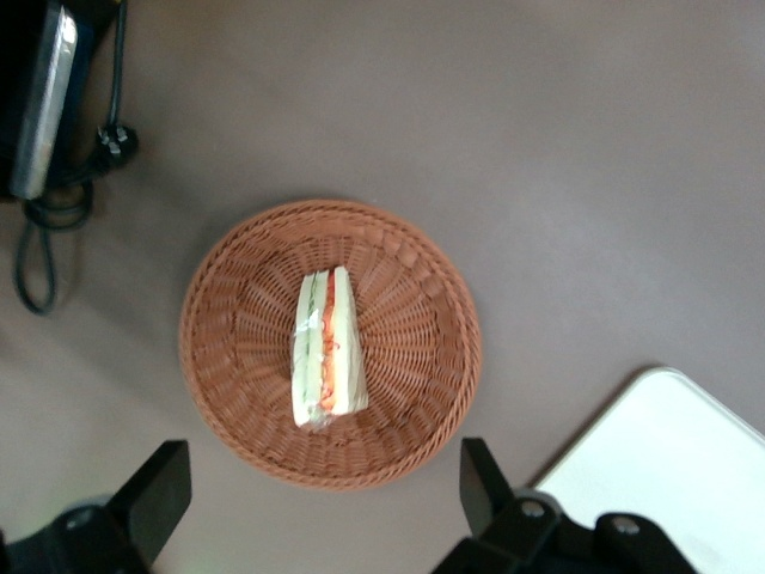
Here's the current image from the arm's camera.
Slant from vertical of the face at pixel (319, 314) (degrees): 40°
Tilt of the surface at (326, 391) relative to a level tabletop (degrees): 38°
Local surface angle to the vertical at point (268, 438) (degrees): 43°
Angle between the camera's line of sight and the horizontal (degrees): 79°
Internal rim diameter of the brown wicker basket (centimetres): 27.6cm
